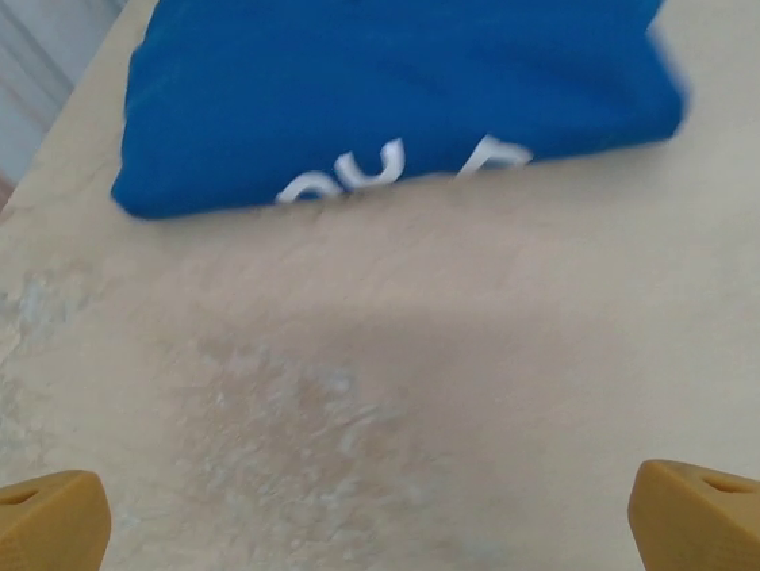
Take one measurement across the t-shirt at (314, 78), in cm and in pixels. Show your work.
Actual size ≈ 24.9 cm
Edges: (124, 103), (653, 36)
Size in the image = √((653 − 124)² + (103 − 36)²) = 533 px
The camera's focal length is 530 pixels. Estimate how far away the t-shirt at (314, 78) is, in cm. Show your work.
Distance = focal length × actual size ÷ size in the image = 530 × 24.9 ÷ 533 = 24.8 cm
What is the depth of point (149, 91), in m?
0.265
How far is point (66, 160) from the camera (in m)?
0.313
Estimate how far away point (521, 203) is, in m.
0.232
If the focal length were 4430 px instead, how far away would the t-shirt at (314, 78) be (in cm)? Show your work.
Distance = focal length × actual size ÷ size in the image = 4430 × 24.9 ÷ 533 = 207.0 cm
